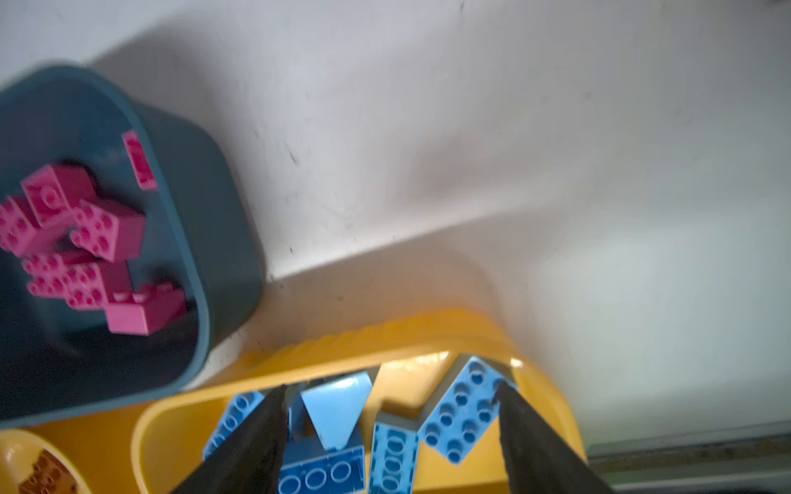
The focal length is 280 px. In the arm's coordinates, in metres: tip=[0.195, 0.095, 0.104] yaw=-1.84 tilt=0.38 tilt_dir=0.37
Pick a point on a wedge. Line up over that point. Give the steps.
Wedge: at (338, 411)
Where the gripper would land: (406, 355)
Error right in the image ≈ -0.046 m
Error up in the image ≈ -0.056 m
Image right, in the arm's axes = (cos(yaw), sin(yaw)) = (cos(-1.84), sin(-1.84)) = (-0.266, -0.964)
Image up, in the arm's axes = (-sin(yaw), cos(yaw)) = (0.964, -0.266)
Move = error right × image right + error up × image up = -0.046 × (-0.266, -0.964) + (-0.056) × (0.964, -0.266) = (-0.042, 0.059) m
New position = tip + move = (0.195, 0.095) + (-0.042, 0.059) = (0.153, 0.154) m
Distance to move = √((-0.042)² + 0.059²) = 0.072 m
Lined up already (within 0.02 m)? 0.072 ≥ 0.02, so no
